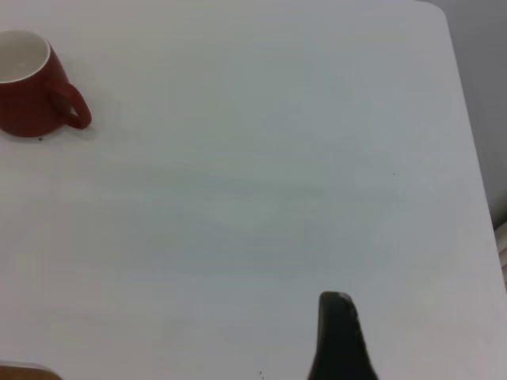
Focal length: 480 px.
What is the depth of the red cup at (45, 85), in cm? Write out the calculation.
Physical size ≈ 10.2 cm
Endpoints: (45, 39), (45, 133)
Apparent size = 133 − 39 = 94 px
Distance from the camera = focal length × physical size / apparent size = 480 × 10.2 / 94 = 52.1 cm
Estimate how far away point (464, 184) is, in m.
0.562
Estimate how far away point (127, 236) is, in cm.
49.9
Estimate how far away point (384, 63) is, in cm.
65.3
